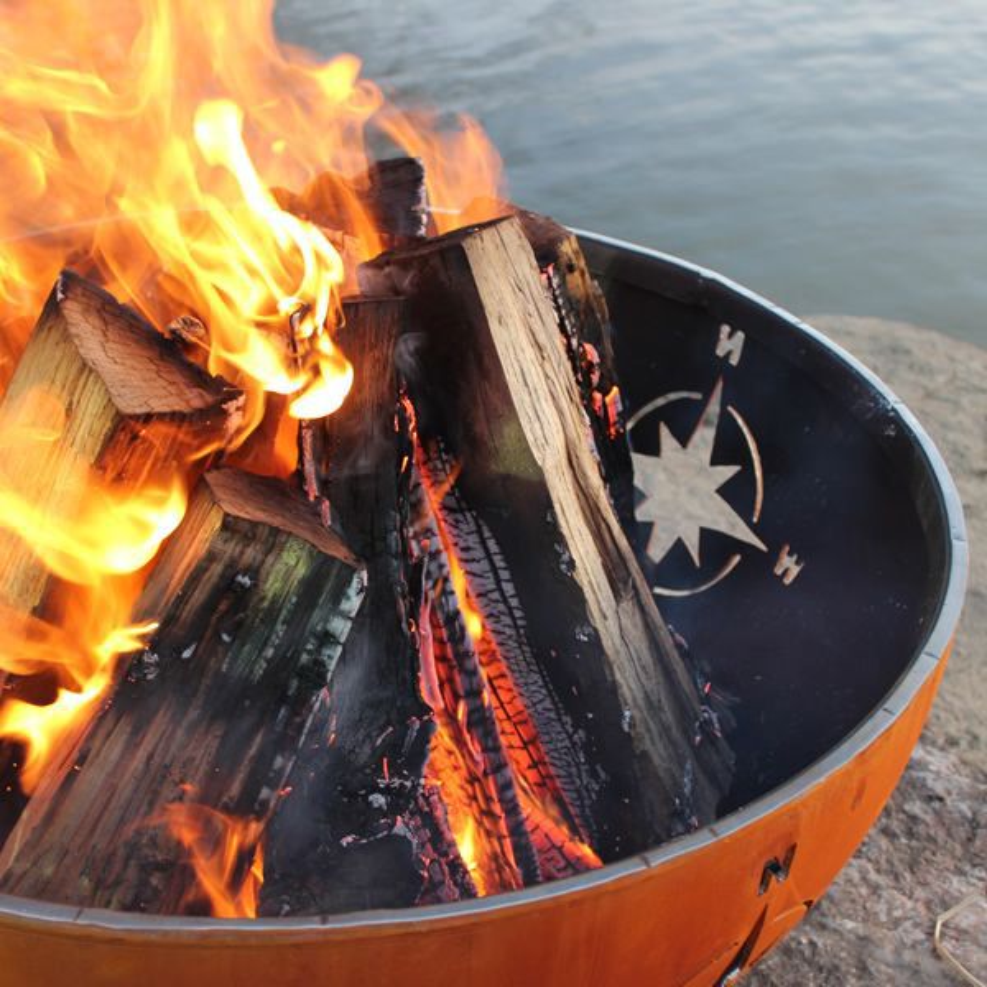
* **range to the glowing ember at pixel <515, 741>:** 924 millimeters
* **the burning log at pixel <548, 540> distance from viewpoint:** 912 millimeters
